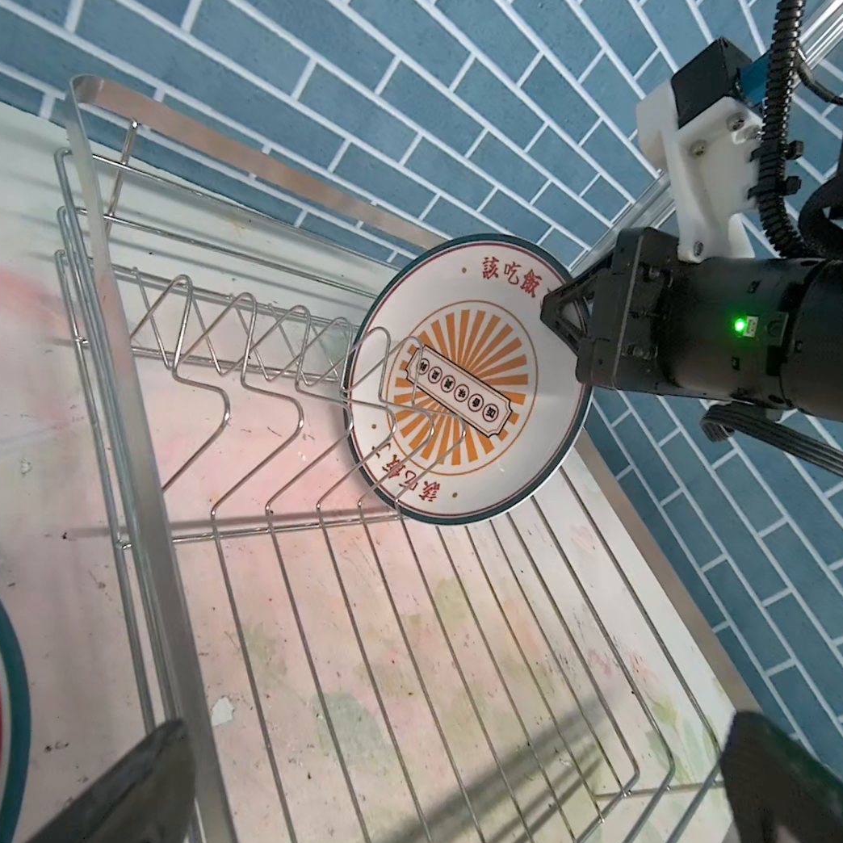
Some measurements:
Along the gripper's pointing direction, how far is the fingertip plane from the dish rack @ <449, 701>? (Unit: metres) Ignoring sideways offset, the dish rack @ <449, 701> is ahead of the fingertips along the approach axis by 0.158m.
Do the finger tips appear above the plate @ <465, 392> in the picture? No.
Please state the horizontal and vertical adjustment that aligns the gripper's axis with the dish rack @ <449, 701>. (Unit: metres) The sideways and vertical offset from the gripper's axis to the dish rack @ <449, 701> is 0.002m to the left and 0.193m down.
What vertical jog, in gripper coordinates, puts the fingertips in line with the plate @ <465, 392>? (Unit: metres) The TCP, moving up or down in the gripper's frame to center on the plate @ <465, 392>, needs to go 0.057m down.
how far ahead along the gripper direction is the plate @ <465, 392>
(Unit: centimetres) The remaining forward travel before the fingers are even with the plate @ <465, 392> is 27.2cm.
